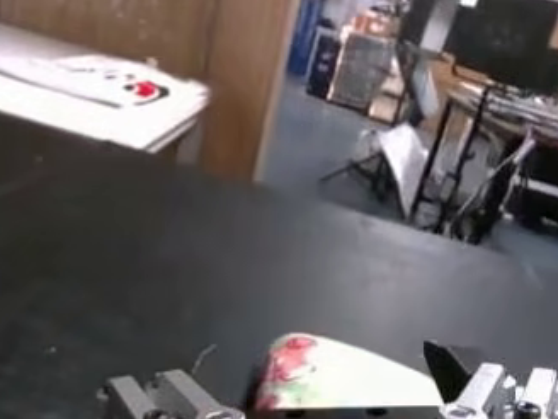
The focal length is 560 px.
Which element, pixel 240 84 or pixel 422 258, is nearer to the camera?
pixel 422 258

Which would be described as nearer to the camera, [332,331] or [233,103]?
[332,331]

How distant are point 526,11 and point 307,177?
1798mm

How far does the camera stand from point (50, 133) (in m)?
0.640

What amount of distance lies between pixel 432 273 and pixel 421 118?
12.314ft

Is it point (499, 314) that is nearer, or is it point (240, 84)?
point (499, 314)

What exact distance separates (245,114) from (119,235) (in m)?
0.721

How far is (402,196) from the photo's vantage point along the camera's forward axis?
334.9 centimetres

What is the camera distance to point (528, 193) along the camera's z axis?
4.082 m

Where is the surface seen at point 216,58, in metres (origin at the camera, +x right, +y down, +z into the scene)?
(-0.152, -0.369, 1.390)

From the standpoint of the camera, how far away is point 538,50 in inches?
83.18

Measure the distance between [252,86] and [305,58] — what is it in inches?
278.24

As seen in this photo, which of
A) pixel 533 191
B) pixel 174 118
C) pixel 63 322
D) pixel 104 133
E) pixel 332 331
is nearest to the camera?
pixel 63 322

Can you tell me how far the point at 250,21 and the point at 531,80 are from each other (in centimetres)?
142.1

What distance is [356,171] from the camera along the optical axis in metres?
4.057

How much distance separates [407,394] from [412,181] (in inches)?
129.55

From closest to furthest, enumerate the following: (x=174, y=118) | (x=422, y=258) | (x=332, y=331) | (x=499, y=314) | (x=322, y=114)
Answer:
(x=332, y=331) < (x=499, y=314) < (x=422, y=258) < (x=174, y=118) < (x=322, y=114)

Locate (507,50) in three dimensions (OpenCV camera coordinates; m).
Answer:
(0.905, -0.628, 2.180)

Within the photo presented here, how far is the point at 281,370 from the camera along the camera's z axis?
0.971 feet

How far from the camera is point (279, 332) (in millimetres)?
386

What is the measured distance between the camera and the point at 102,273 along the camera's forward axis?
399 mm

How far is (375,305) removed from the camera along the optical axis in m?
0.455

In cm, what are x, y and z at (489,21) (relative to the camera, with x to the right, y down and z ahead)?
(84.3, -75.2, 221.5)
